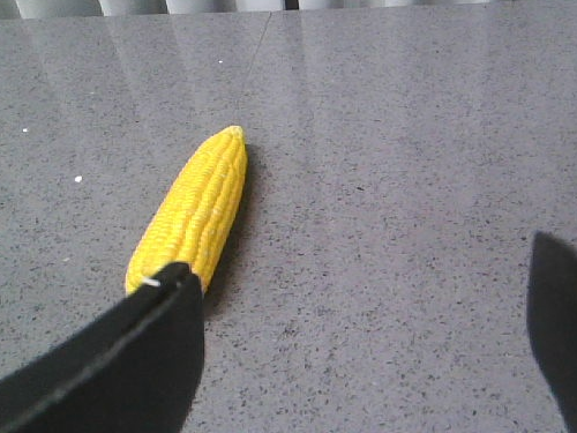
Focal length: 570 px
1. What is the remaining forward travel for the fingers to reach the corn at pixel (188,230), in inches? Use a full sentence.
The axial distance from the jaws to the corn at pixel (188,230) is 8.1 in.
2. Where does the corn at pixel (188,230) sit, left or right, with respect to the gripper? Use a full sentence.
The corn at pixel (188,230) is positioned to the gripper's left.
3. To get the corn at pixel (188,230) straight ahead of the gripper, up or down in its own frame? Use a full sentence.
To aim directly at the corn at pixel (188,230), the end effector must shift, in its own frame, down.
